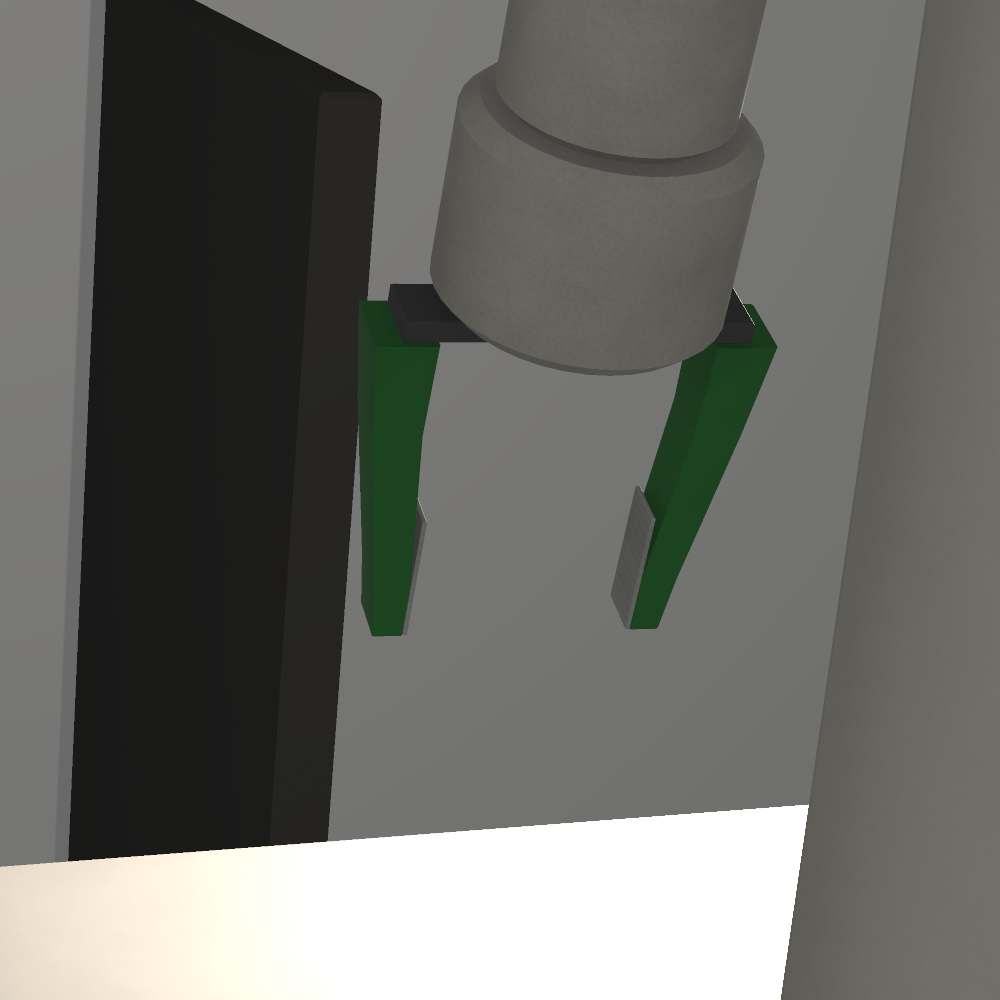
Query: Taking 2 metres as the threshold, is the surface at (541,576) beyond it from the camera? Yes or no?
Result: yes
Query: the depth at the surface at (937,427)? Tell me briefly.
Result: I'd estimate 0.28 metres.
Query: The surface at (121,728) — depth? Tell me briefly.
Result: Maybe 2.72 metres.
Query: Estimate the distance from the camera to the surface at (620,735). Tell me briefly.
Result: Maybe 3.28 metres.
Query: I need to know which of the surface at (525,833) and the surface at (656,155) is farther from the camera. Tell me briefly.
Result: My answer is the surface at (525,833).
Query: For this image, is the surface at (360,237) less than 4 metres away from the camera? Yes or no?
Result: yes
